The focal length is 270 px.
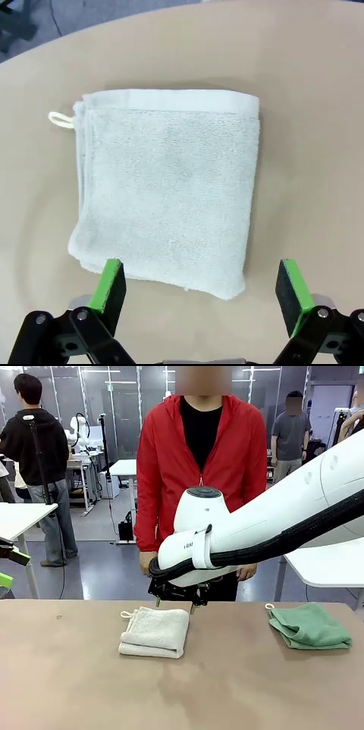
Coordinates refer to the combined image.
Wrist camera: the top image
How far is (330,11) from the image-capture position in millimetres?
197

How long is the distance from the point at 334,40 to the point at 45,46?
318 mm

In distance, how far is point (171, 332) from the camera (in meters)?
0.287

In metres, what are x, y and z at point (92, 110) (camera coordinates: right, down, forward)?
(-0.087, -0.068, 0.249)

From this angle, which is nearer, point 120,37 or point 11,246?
point 120,37

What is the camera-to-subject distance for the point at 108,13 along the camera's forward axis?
1.173 metres

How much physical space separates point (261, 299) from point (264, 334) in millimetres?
48

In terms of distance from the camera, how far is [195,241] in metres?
0.243

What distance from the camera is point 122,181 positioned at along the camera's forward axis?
262mm

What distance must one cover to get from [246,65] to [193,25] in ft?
0.215

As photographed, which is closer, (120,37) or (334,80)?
(334,80)

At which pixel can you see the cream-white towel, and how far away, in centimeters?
(166, 197), 24.7 centimeters

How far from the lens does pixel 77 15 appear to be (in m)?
1.218

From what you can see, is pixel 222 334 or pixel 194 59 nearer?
pixel 194 59

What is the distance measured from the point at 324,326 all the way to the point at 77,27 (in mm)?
1569

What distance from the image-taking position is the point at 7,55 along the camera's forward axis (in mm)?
1384

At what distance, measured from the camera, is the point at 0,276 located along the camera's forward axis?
1.181ft

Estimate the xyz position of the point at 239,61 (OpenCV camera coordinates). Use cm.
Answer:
(5.1, -10.9, 22.8)
